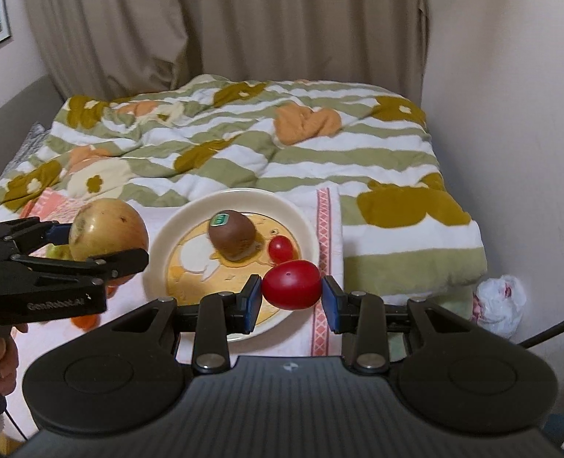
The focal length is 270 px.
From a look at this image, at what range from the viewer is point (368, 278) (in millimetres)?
438

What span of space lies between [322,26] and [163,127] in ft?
2.76

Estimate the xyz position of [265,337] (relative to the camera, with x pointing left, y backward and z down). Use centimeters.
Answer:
(1.6, -25.8, 10.8)

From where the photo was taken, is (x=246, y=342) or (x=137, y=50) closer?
(x=246, y=342)

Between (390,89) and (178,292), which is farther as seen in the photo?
(390,89)

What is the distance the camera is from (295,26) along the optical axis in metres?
1.01

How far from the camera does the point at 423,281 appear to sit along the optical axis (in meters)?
0.41

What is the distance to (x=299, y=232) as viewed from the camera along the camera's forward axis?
315 mm

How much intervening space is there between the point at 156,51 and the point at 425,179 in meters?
1.28

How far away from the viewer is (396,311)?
90 mm

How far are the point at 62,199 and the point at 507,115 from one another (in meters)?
1.10

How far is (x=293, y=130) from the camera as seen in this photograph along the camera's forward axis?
792mm

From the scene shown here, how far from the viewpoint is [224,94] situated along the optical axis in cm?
104.6

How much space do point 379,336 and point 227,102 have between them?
3.724 ft

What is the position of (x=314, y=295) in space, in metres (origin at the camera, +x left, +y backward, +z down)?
(-0.016, -0.133, 0.033)

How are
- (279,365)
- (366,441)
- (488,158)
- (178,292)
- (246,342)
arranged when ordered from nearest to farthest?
(366,441)
(279,365)
(246,342)
(178,292)
(488,158)

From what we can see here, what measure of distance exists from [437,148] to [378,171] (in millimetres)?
518

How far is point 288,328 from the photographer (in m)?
0.26

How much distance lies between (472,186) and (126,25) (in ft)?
5.43

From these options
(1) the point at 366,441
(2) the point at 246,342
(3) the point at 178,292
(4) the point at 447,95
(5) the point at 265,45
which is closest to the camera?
(1) the point at 366,441

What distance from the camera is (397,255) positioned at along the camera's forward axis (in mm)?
431

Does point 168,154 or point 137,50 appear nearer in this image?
point 168,154

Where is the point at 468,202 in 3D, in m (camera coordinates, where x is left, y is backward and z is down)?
(-0.612, -0.747, -0.081)
